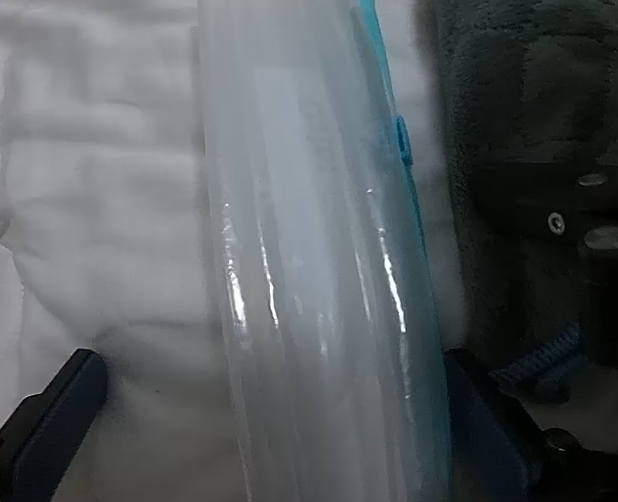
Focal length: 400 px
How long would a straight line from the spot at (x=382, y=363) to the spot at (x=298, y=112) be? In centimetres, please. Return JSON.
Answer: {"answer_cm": 9}
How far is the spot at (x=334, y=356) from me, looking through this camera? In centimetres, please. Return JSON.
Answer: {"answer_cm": 12}
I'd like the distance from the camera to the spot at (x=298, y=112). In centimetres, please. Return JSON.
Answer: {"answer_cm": 14}
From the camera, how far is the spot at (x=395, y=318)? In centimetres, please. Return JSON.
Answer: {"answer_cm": 12}
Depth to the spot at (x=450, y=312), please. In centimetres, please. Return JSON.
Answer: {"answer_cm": 13}
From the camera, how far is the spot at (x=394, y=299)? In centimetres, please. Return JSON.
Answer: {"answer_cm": 13}
